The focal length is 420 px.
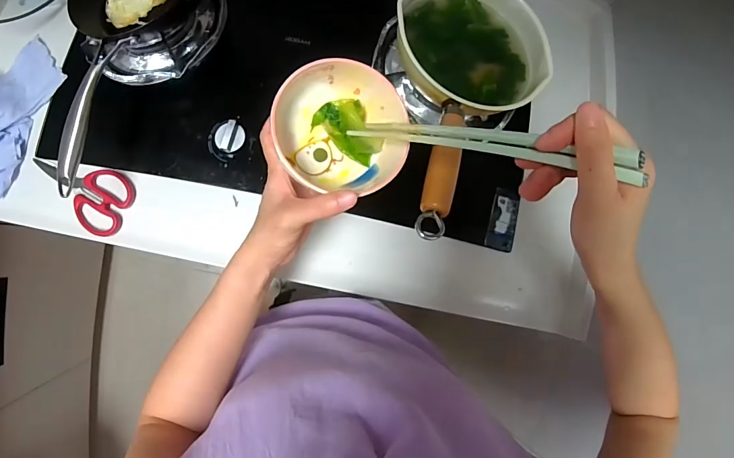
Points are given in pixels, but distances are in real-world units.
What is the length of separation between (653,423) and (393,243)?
1.271 feet

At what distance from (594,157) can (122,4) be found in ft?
1.90

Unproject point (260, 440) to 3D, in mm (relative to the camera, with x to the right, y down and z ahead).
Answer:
(-68, 137, 238)

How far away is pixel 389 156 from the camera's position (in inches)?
14.10

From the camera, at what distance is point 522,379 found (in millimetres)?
719

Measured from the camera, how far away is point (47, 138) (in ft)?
1.54

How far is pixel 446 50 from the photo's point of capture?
1.572 ft

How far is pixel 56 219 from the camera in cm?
47.2

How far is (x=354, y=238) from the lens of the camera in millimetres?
545

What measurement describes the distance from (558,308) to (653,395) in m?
0.32

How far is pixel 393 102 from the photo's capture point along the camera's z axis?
348mm

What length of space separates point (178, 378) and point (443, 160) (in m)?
0.33

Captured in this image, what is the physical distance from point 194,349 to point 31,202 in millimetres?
387

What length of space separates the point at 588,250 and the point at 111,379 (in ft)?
4.69

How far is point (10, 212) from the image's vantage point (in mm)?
457

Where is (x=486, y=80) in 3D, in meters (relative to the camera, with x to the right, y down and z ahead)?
(0.151, -0.189, 0.485)

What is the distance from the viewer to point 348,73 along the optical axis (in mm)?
339

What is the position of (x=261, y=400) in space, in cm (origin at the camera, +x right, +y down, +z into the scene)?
(-7.6, 12.4, 27.6)
